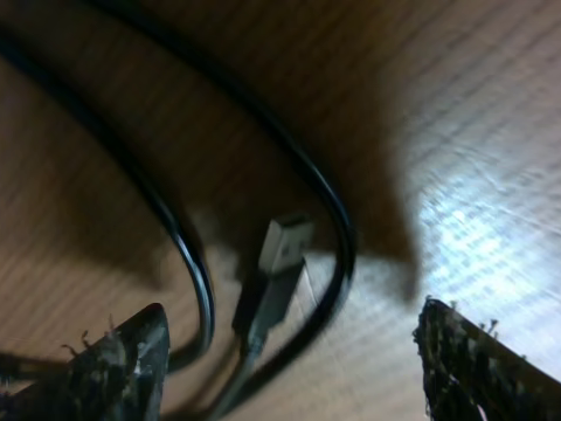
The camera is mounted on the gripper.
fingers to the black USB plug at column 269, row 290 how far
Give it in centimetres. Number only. 1.6
